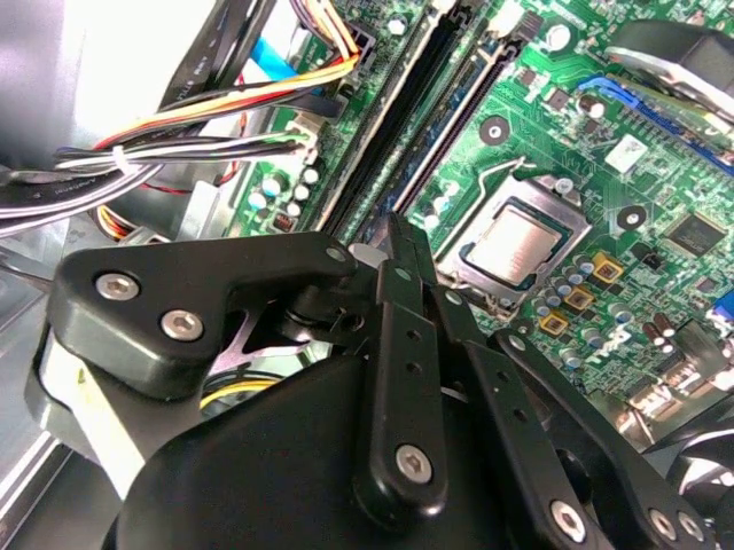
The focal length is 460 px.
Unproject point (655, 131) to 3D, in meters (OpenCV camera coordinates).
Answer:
(0.116, -0.056, 0.179)

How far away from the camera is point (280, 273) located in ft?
0.333

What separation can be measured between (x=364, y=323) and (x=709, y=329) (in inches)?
8.11

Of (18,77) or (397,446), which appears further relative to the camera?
(18,77)

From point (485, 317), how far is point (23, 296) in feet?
0.664

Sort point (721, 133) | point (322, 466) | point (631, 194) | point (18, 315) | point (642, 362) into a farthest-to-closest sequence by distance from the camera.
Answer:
point (642, 362), point (631, 194), point (18, 315), point (721, 133), point (322, 466)

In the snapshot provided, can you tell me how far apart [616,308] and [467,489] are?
0.185m

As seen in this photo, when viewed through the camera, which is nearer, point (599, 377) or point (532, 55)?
point (532, 55)

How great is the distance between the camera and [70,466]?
0.217 metres

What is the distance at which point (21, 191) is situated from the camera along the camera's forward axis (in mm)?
139

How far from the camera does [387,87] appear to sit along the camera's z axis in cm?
17.0

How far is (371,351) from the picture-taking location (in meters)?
0.091

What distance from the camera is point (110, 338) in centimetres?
6.8

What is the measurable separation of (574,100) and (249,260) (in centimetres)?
14.6

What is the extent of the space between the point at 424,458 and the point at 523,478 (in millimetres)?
18

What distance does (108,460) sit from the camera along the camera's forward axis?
0.068 meters

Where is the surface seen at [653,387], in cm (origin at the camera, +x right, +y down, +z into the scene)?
(15.9, 6.5, 24.9)

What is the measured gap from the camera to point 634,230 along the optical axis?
8.02 inches

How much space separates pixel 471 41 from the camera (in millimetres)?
164

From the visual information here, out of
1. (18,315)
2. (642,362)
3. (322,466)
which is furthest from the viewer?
(642,362)

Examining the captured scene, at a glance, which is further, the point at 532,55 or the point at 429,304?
the point at 532,55

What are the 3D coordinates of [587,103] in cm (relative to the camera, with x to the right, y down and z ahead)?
(8.4, -6.3, 17.1)

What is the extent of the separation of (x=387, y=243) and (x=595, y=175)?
102 millimetres
